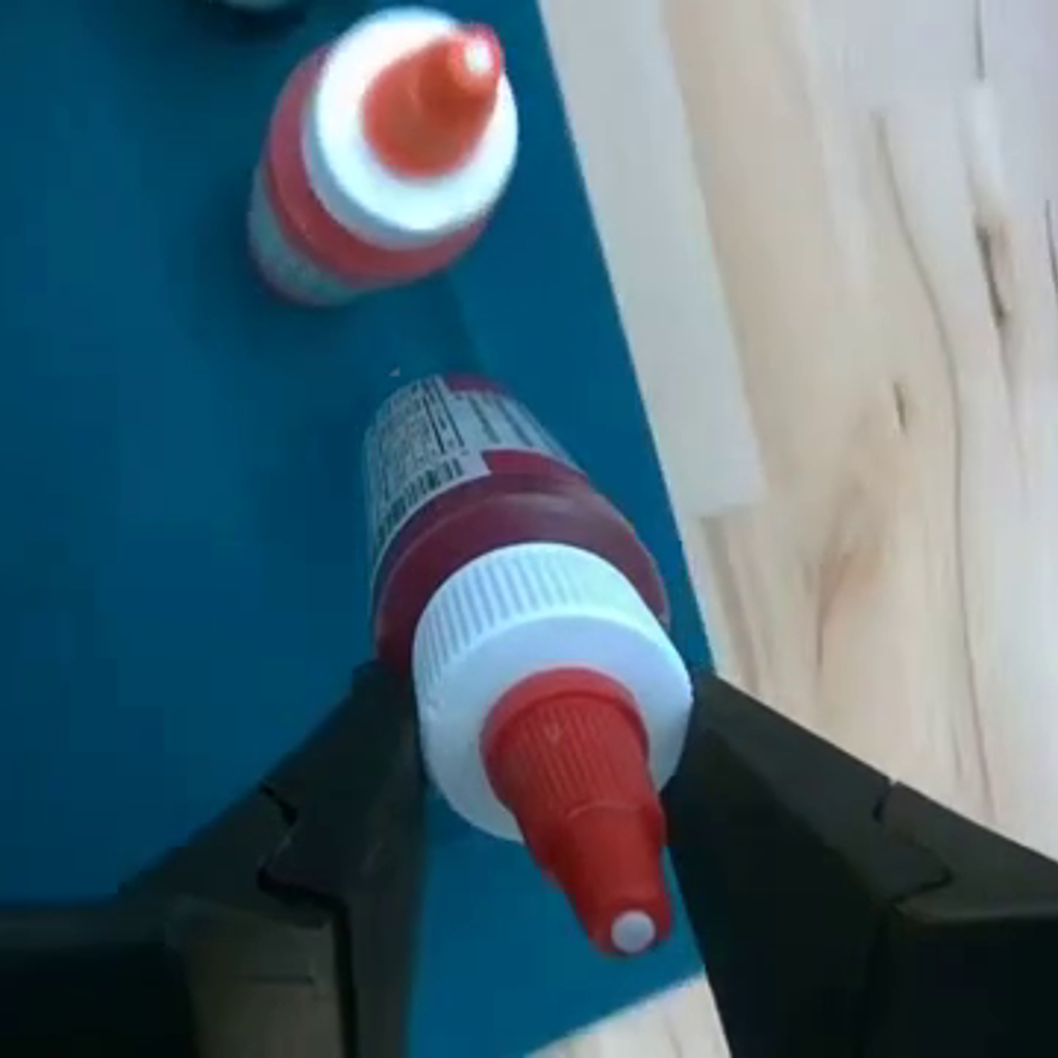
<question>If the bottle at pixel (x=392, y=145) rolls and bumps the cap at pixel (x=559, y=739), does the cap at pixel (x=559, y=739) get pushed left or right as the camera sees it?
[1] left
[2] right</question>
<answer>2</answer>
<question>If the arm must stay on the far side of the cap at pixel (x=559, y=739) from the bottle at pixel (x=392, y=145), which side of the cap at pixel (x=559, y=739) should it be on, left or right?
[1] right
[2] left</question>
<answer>1</answer>
